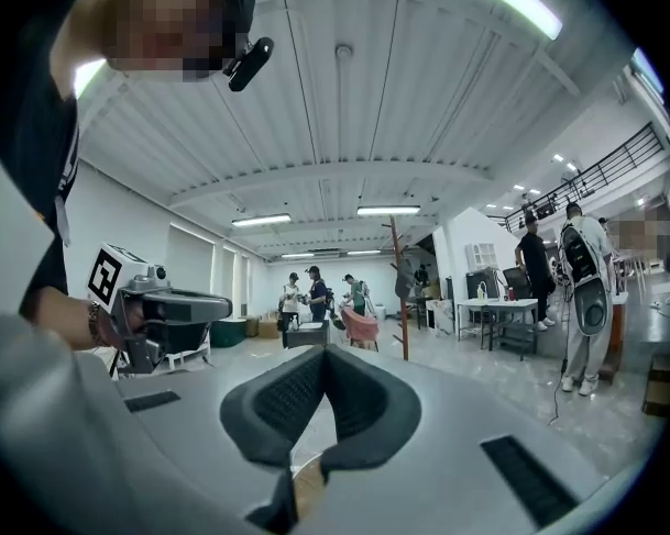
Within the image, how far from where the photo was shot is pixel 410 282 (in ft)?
3.208

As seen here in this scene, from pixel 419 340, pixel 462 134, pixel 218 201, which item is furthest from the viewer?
pixel 419 340

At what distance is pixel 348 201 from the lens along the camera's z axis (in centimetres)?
303.7

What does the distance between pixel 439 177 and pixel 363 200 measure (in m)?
1.417

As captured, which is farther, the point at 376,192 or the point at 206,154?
the point at 376,192

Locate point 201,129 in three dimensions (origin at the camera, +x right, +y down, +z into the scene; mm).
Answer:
(-1411, -1471, 1123)

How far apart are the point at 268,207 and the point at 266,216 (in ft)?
1.117

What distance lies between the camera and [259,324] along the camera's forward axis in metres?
4.029

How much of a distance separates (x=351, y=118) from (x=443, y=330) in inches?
167.68

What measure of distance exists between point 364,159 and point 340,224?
189.9 centimetres

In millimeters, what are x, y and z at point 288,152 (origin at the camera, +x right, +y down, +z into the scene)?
(-566, -1430, 1744)

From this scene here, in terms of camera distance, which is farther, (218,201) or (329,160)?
(218,201)

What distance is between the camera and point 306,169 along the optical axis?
198.6cm

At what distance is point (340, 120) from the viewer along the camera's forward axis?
1.367 metres

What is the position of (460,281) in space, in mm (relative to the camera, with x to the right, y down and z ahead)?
(2809, 337, 3217)

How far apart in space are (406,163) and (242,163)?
2.237 meters

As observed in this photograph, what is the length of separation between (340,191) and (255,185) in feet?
4.594

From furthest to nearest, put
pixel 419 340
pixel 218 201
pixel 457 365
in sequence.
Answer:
pixel 419 340 → pixel 218 201 → pixel 457 365

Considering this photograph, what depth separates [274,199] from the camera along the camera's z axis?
8.941ft

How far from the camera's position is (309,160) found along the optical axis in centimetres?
193.7

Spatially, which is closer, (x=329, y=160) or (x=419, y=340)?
(x=329, y=160)

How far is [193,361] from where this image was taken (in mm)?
1983

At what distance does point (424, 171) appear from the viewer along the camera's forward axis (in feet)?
6.451
